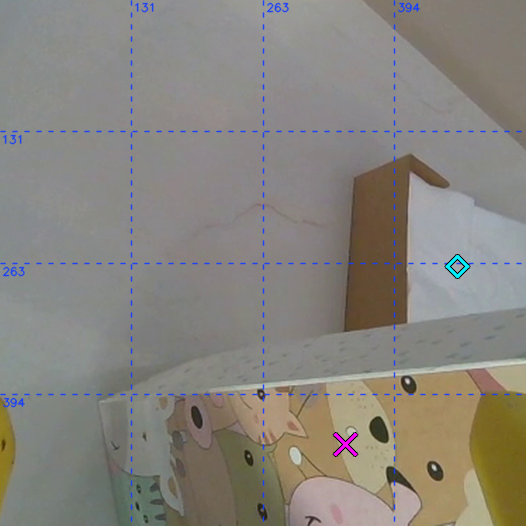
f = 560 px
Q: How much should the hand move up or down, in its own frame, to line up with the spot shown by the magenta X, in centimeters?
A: down: 5.7 cm
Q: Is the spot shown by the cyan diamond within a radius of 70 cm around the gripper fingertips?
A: yes
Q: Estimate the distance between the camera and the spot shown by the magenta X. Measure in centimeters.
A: 16.0 cm
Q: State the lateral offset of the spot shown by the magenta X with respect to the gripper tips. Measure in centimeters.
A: right: 3.1 cm
